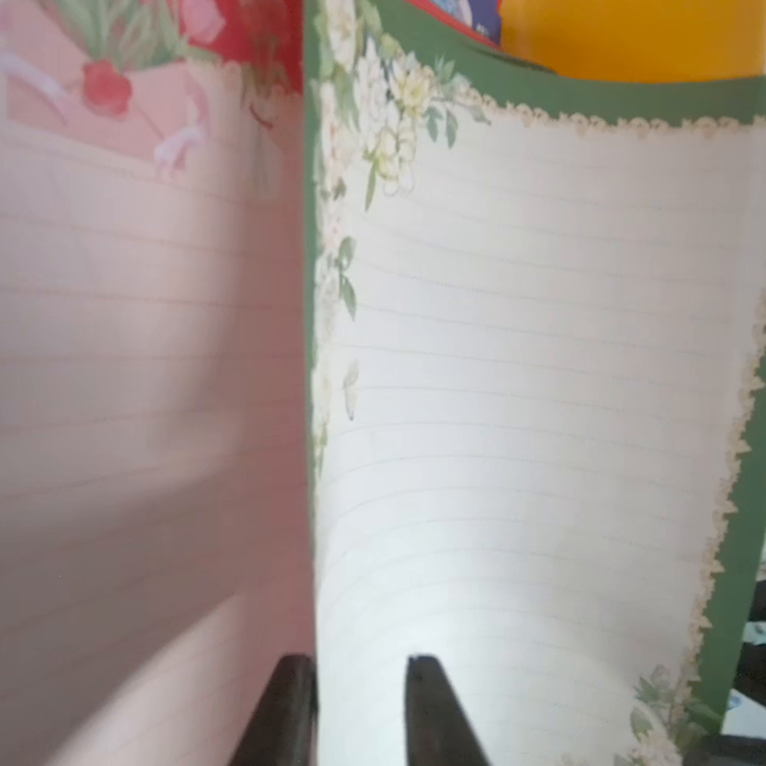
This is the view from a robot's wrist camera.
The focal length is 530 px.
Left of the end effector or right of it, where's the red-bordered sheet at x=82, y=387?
left

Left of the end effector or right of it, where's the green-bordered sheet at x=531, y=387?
right

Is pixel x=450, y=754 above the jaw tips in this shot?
no

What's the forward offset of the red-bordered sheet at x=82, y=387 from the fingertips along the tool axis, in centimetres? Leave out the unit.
1.1

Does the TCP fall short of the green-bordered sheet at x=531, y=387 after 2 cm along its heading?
yes

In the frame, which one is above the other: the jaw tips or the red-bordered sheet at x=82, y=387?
the red-bordered sheet at x=82, y=387

